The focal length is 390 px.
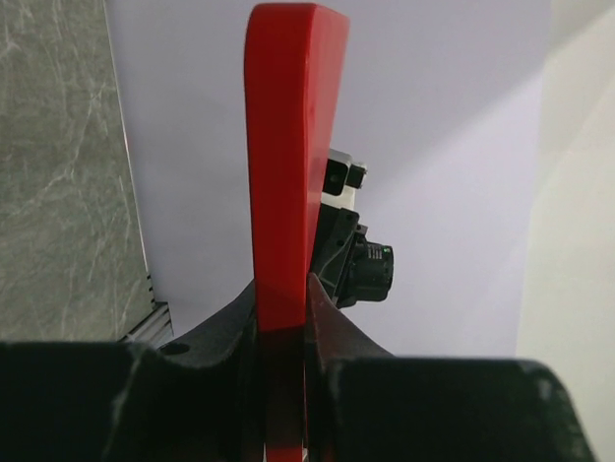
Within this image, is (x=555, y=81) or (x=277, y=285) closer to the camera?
(x=277, y=285)

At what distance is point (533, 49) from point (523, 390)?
89.6 cm

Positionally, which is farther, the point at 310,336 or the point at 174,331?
the point at 174,331

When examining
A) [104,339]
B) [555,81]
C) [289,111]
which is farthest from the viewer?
[555,81]

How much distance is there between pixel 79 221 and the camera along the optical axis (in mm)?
645

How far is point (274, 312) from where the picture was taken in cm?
9.2

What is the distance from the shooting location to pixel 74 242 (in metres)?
0.63

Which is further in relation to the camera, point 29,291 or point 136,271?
point 136,271

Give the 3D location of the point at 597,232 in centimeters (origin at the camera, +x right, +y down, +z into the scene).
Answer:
(64.4, 0.4, 85.0)

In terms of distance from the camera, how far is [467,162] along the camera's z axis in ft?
2.61

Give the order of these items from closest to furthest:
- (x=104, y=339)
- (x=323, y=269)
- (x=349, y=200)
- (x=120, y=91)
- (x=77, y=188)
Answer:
1. (x=323, y=269)
2. (x=349, y=200)
3. (x=77, y=188)
4. (x=104, y=339)
5. (x=120, y=91)

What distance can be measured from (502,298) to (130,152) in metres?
0.90

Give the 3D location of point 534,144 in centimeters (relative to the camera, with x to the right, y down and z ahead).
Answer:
(46.1, -17.6, 77.8)

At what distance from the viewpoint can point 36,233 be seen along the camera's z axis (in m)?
0.55

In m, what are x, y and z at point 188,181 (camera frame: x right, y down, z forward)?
(-0.270, -0.111, 0.870)

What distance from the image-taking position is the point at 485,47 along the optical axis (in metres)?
0.74

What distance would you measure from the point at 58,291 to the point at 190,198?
0.35m

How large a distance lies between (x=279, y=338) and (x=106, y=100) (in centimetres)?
80.4

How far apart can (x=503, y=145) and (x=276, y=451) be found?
82.6cm

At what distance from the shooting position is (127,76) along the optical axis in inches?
32.72

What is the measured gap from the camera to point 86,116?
0.68m

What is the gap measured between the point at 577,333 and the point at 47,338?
1096mm

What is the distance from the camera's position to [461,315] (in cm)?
88.0
